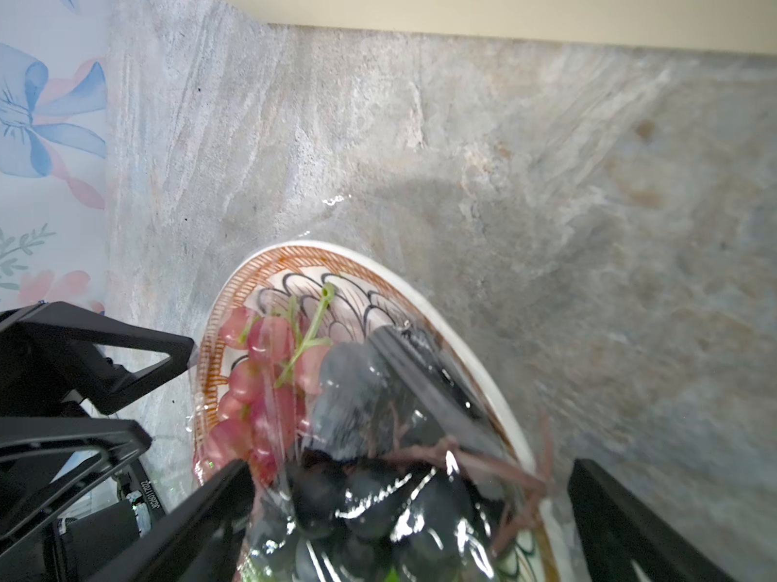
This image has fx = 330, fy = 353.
my fingertips and the plastic wrap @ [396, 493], less than 20 millimeters apart?
=> yes
